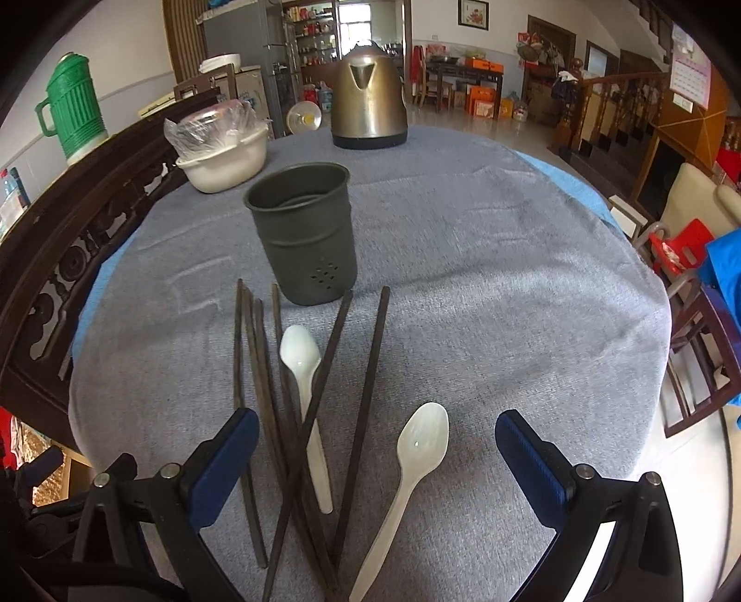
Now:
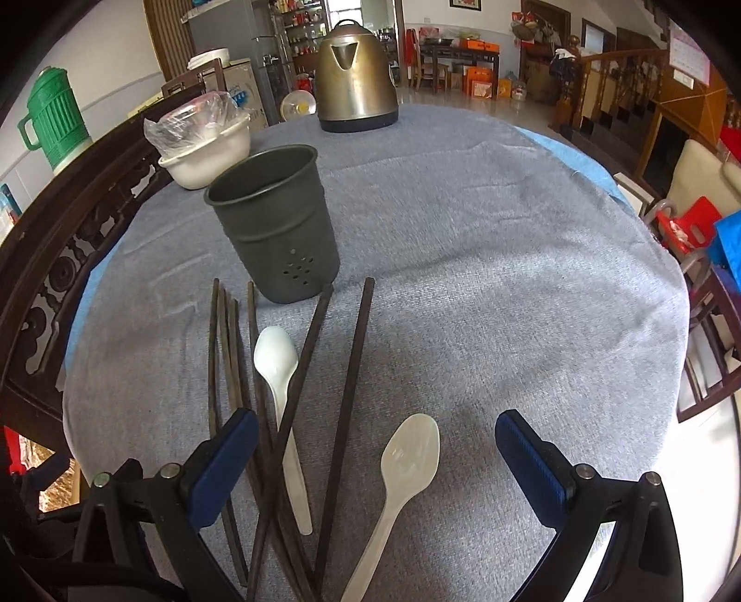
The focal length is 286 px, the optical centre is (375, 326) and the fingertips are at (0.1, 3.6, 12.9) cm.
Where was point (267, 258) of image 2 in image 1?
[296, 263]
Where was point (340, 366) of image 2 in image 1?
[359, 362]
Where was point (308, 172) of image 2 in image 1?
[341, 190]
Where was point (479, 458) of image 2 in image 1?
[481, 444]
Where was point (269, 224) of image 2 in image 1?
[305, 233]
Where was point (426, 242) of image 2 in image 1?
[434, 258]
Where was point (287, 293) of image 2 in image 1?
[311, 296]
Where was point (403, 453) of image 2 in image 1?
[416, 437]
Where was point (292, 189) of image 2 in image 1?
[327, 204]
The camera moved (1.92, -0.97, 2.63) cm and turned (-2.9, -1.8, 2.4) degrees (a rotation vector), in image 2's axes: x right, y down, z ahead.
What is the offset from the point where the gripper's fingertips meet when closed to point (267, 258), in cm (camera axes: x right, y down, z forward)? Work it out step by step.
Match in image 1: (296, 263)
Lens distortion: too large to triangulate
Estimated depth ≈ 17.6 cm
Right of the camera ≈ -7.2 cm
Down from the camera ≈ -4.5 cm
From the fingertips = (right, down, depth) - fingertips = (-7.2, -4.5, 17.6) - (0.1, 3.6, 12.9) = (-7.3, -8.1, 4.7) cm
Between the fingers? no
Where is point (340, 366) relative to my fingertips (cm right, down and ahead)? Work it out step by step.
Match in image 1: (359, 362)
Lens distortion: small
Corrected for the turn = (359, 362) rotated by (2.9, 1.8, -2.4) degrees = (369, 348)
Disparity in x = 369 - 340 = 29 px
Pixels from centre = 369 - 375 = -6 px
Depth = (focal length · move right - pixels from centre · move ahead) / disparity = (286 · 1.92 - (-6) · 2.63) / 29 = (549.12 - (-15.78)) / 29 = 564.9 / 29 = 19.5 cm
Right of the camera = (x - centre x) · depth / focal length = (340 - 375) · 19.5 / 286 = -2.4 cm
Down from the camera = (y - centre y) · depth / focal length = (366 - 326) · 19.5 / 286 = 2.7 cm
From the fingertips = (right, down, depth) - fingertips = (-2.4, 2.7, 19.5) - (0.1, 3.6, 12.9) = (-2.5, -0.9, 6.6) cm
Between the fingers? no
